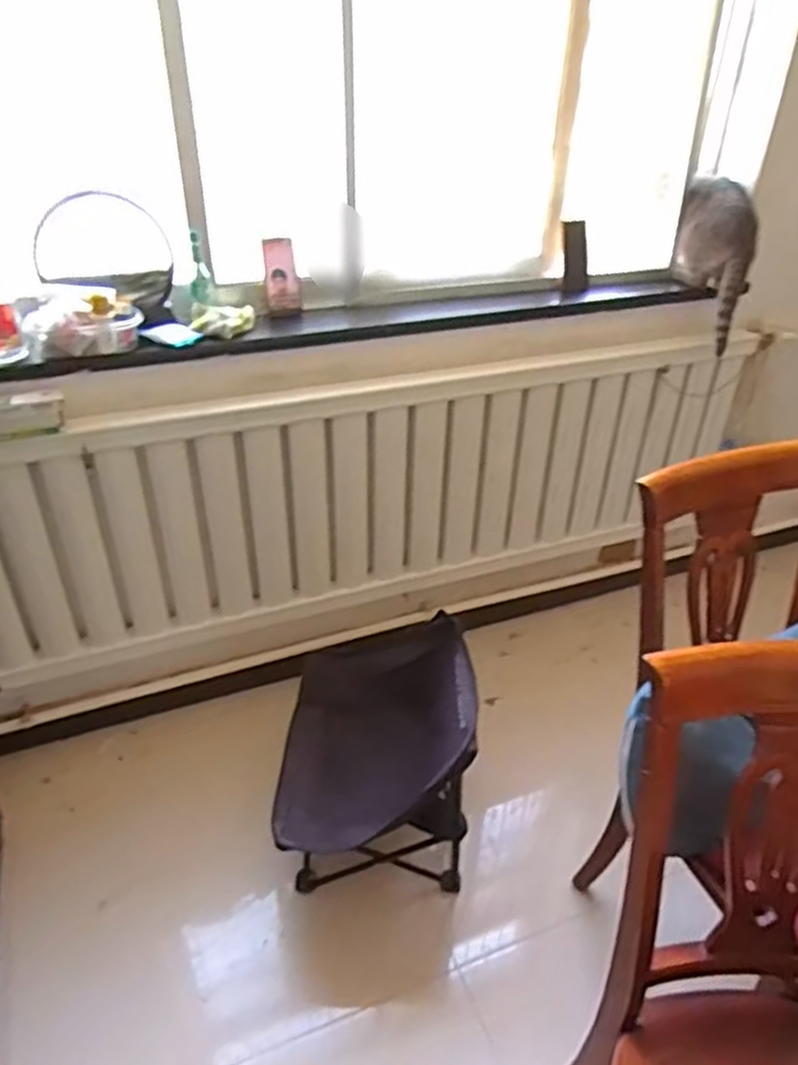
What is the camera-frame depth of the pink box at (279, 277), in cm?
149.1
